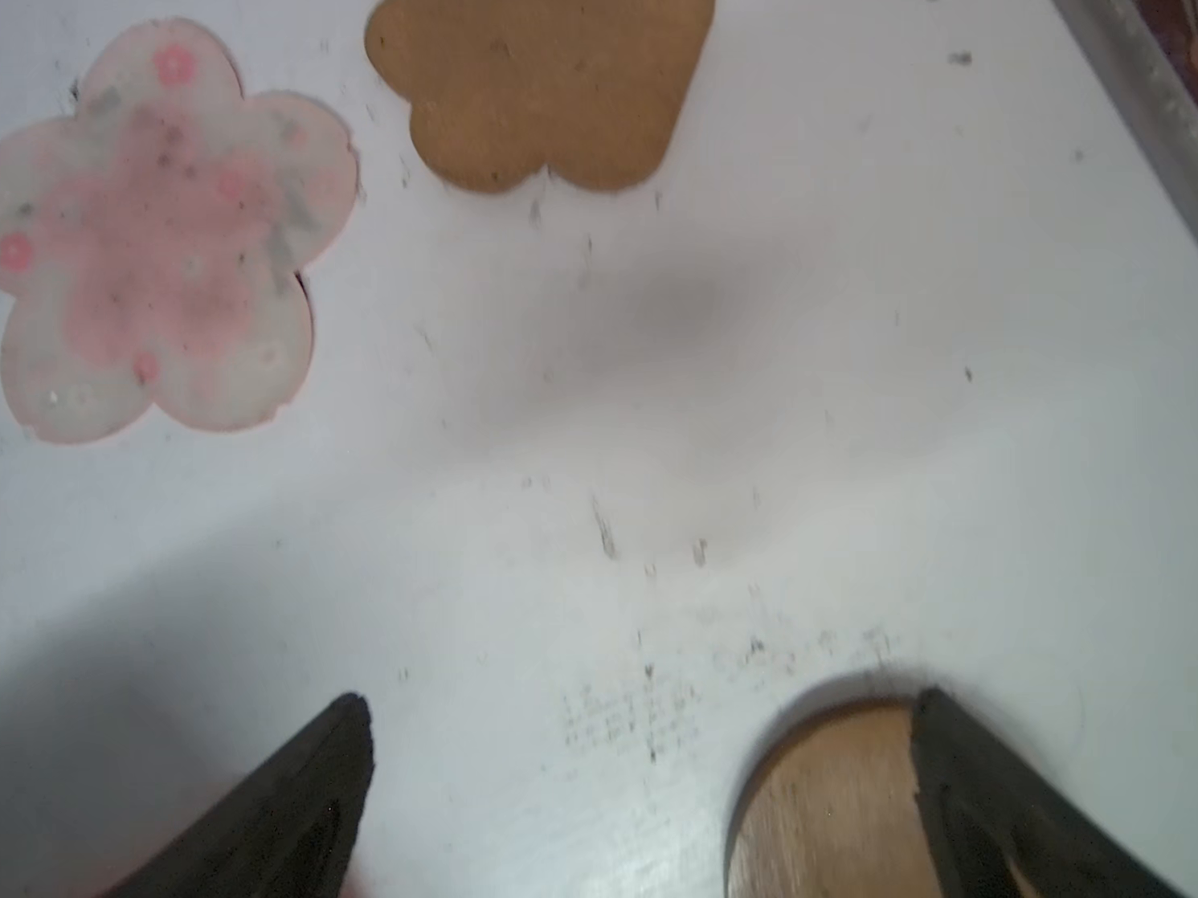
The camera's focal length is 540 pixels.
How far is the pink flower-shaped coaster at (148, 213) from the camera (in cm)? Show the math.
Real size ≈ 14.8 cm
Edge pixels: (147, 23), (178, 419)
Size in the image = √((178 - 147)² + (419 - 23)²) = 397 px
Distance = focal length · real size / size in the image = 540 · 14.8 / 397 = 20.1 cm
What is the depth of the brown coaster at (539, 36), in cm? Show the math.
Real size ≈ 12.0 cm
Edge pixels: (372, 63), (696, 63)
Size in the image = 696 - 372 = 324 px
Distance = focal length · real size / size in the image = 540 · 12.0 / 324 = 20.0 cm
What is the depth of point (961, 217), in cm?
18.6
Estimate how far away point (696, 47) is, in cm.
19.1
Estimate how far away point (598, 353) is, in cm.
19.0
